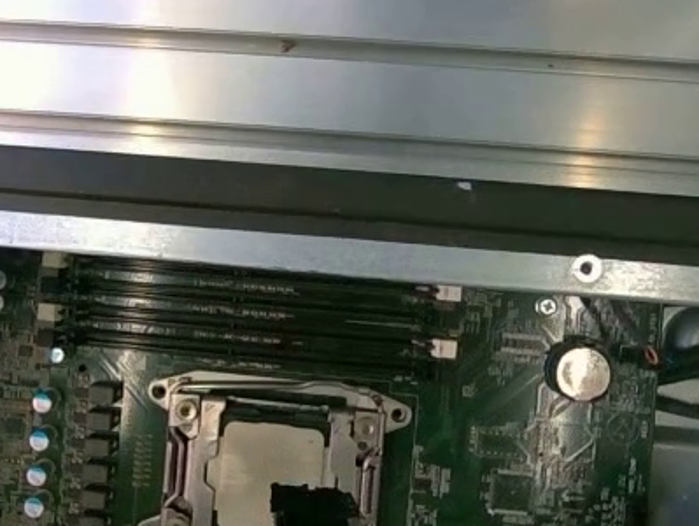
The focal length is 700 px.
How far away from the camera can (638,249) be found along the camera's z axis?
0.413ft

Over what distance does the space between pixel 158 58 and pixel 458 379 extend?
185mm

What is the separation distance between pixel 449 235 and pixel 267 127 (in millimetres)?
188

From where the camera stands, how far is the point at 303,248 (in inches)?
4.86

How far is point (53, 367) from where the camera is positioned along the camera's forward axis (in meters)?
0.271

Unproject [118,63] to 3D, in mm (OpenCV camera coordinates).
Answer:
(-102, -87, 294)

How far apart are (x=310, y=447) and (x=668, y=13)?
232 millimetres

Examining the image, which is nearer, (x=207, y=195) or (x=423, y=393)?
(x=207, y=195)

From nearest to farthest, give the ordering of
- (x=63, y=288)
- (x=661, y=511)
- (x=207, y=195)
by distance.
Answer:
(x=207, y=195) → (x=63, y=288) → (x=661, y=511)

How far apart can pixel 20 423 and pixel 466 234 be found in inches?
8.79

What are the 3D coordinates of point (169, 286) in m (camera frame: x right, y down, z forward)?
(-0.072, 0.009, 0.270)

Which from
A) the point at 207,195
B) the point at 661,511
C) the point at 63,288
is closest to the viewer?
the point at 207,195

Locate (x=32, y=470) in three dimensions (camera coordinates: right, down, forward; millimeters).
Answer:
(-125, 82, 261)

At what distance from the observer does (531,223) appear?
0.125 meters

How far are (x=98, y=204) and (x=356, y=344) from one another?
164 millimetres

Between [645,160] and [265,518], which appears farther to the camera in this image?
[645,160]

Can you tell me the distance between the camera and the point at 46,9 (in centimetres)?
29.1

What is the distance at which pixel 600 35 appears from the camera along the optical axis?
301 mm

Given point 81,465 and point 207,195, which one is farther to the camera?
point 81,465

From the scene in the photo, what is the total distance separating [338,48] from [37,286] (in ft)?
0.530

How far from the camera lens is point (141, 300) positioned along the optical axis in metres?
0.270

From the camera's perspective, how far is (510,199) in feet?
0.407

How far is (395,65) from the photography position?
29.9 centimetres
